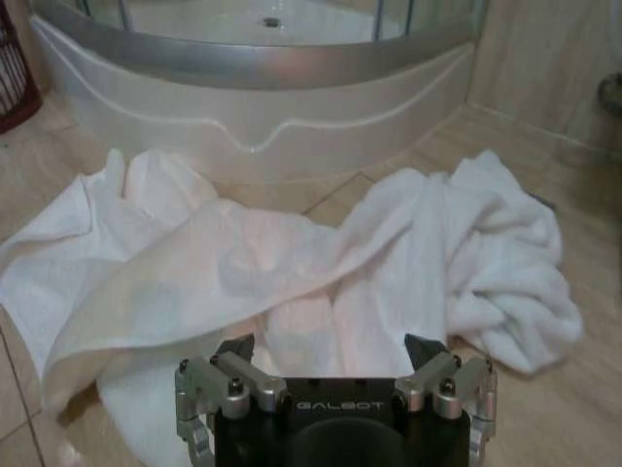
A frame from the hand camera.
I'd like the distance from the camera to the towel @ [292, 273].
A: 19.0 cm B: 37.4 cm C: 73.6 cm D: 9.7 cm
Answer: B
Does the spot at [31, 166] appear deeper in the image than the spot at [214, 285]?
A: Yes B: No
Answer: A
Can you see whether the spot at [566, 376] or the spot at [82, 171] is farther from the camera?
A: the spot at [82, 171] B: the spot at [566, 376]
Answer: A
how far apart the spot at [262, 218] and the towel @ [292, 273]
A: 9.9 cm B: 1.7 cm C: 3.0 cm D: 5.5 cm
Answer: A
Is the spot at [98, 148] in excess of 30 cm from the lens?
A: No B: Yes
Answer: B
